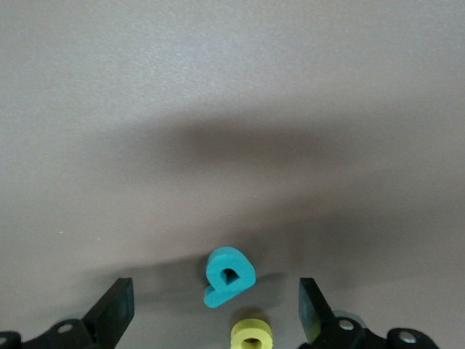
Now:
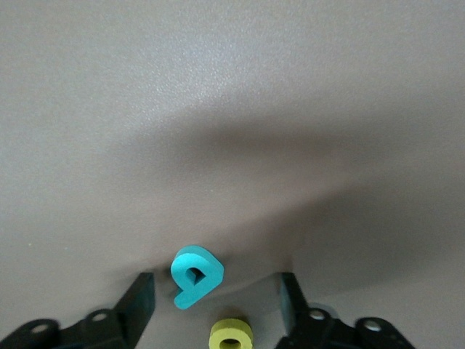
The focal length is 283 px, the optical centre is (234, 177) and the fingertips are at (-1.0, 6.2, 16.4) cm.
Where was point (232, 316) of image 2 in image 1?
[254, 316]
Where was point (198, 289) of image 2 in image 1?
[231, 288]
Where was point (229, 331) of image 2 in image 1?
[252, 330]
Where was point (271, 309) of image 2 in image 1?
[290, 311]
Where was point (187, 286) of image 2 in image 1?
[220, 285]
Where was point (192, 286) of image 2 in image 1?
[225, 286]
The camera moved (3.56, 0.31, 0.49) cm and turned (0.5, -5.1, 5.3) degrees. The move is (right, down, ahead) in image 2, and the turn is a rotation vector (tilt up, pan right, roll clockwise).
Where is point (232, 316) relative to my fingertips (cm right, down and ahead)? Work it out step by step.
Match in image 1: (254, 316)
Lens distortion: small
Without the rotation = (254, 316) rotated by (-0.5, 5.1, -5.3) degrees = (293, 317)
Parallax in x = 293 - 232 = 61 px
Pixels from centre = 293 - 234 = 59 px
Depth = (focal length × move right - pixels from centre × move ahead) / parallax = (283 × 3.56 - 59 × 0.49) / 61 = (1007.48 - 28.91) / 61 = 978.57 / 61 = 16.0 cm
Right of the camera = (x - centre x) × depth / focal length = (232 - 234) × 16.0 / 283 = -0.1 cm
Down from the camera = (y - centre y) × depth / focal length = (316 - 177) × 16.0 / 283 = 7.9 cm
Offset = (right, down, depth) - fingertips = (-0.1, 7.9, 16.0) - (-1.0, 6.2, 16.4) = (0.9, 1.7, -0.4) cm
Would the fingertips close on that exact spot? maybe
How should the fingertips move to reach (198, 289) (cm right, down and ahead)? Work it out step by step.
Match in image 1: (231, 288)
Lens distortion: small
Without the rotation = (231, 288) rotated by (-0.5, 5.1, -5.3) degrees = (267, 290)
Parallax in x = 267 - 198 = 69 px
Pixels from centre = 267 - 234 = 33 px
Depth = (focal length × move right - pixels from centre × move ahead) / parallax = (283 × 3.56 - 33 × 0.49) / 69 = (1007.48 - 16.17) / 69 = 991.31 / 69 = 14.4 cm
Right of the camera = (x - centre x) × depth / focal length = (198 - 234) × 14.4 / 283 = -1.8 cm
Down from the camera = (y - centre y) × depth / focal length = (289 - 177) × 14.4 / 283 = 5.7 cm
Offset = (right, down, depth) - fingertips = (-1.8, 5.7, 14.4) - (-1.0, 6.2, 16.4) = (-0.8, -0.5, -2.0) cm
Would the fingertips close on that exact spot? yes
